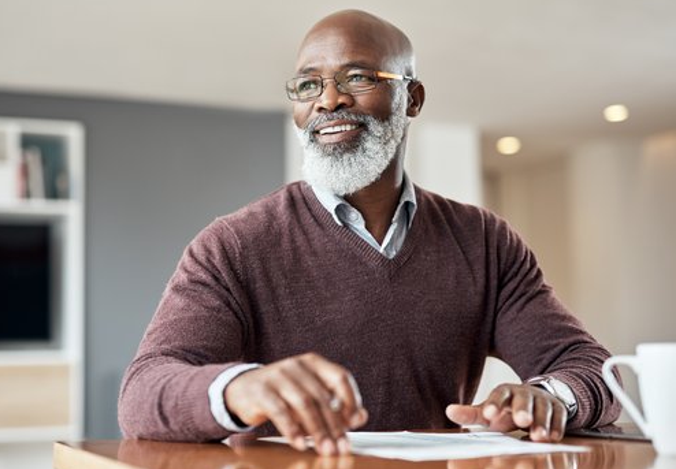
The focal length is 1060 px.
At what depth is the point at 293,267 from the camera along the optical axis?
1555mm

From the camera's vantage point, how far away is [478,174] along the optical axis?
22.8 ft

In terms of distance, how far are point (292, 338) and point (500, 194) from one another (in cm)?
766

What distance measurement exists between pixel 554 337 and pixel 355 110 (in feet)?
1.57

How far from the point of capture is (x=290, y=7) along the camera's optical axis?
14.4ft

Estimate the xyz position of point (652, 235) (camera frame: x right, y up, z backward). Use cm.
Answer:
(226, -1, -767)

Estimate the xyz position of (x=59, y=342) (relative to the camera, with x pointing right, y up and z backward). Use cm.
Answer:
(-144, -56, -544)

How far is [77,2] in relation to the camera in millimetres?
4226

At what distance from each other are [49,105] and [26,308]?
1159mm

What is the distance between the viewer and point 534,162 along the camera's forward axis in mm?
8416

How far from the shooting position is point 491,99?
20.2 feet

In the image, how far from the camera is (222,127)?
623 centimetres

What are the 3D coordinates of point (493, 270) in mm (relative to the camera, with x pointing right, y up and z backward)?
(245, -56, -1671)

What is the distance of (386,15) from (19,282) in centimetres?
234

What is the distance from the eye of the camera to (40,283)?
5.40m

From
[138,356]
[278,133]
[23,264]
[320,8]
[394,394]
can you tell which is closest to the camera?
[138,356]

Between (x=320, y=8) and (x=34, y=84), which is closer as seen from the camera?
(x=320, y=8)

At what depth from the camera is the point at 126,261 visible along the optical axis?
19.3 feet

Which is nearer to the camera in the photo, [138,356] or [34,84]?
[138,356]

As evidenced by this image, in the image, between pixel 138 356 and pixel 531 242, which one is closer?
pixel 138 356

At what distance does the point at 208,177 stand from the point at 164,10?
189 centimetres

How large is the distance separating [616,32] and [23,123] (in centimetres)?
292

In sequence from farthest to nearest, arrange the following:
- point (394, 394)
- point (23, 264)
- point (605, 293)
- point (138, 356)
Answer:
point (605, 293) → point (23, 264) → point (394, 394) → point (138, 356)
